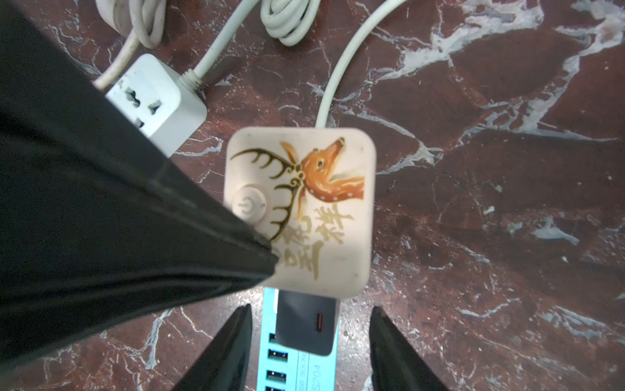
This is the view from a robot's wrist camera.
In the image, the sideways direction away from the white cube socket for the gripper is right.
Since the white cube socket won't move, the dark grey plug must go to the left in the image to meet it.
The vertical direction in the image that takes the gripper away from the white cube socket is down.
